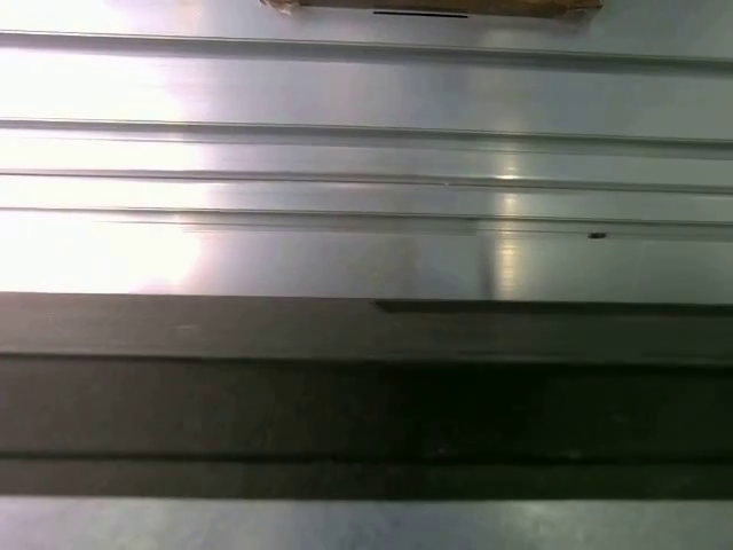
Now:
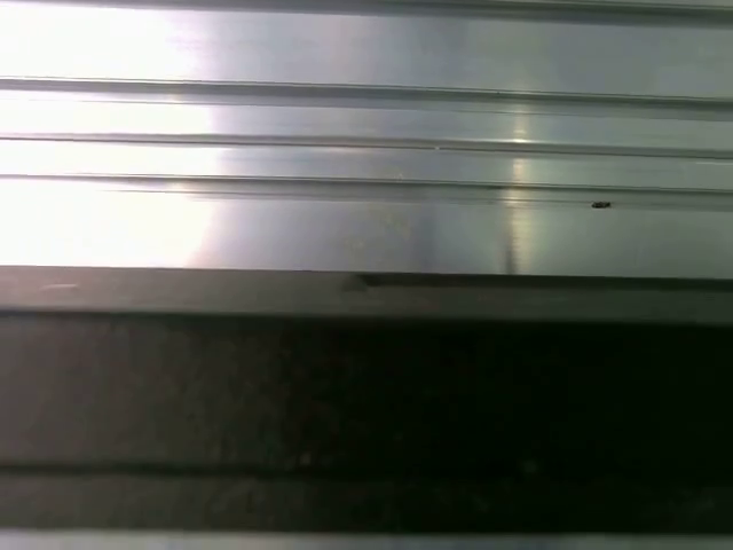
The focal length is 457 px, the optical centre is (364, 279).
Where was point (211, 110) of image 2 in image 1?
[211, 148]
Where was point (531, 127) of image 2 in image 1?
[527, 165]
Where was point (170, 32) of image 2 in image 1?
[172, 73]
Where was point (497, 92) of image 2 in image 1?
[489, 133]
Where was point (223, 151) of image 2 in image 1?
[224, 186]
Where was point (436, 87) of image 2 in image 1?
[431, 128]
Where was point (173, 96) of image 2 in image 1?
[174, 135]
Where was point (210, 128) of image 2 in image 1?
[211, 165]
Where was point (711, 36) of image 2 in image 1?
[690, 82]
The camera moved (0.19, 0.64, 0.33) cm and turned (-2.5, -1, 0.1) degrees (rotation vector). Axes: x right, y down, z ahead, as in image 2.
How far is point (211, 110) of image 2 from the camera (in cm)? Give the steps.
Same point in image 1: (211, 148)
Lens distortion: small
Without the rotation = (211, 148) rotated by (2.5, 1, -0.1) degrees = (218, 127)
Disparity in y = 127 - 110 = 17 px
Pixels from centre = 127 - 279 = -152 px
Depth = (focal length * move down - pixels from centre * move ahead) / disparity = (457 * 0.64 - (-152) * 0.33) / 17 = (292.48 - (-50.16)) / 17 = 342.64 / 17 = 20.2 cm
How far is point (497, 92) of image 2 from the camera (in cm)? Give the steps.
Same point in image 1: (489, 133)
Lens distortion: small
Without the rotation = (489, 133) rotated by (2.5, 1, -0.1) degrees = (499, 110)
Disparity in y = 110 - 92 = 18 px
Pixels from centre = 110 - 279 = -169 px
Depth = (focal length * move down - pixels from centre * move ahead) / disparity = (457 * 0.64 - (-169) * 0.33) / 18 = (292.48 - (-55.77)) / 18 = 348.25 / 18 = 19.3 cm
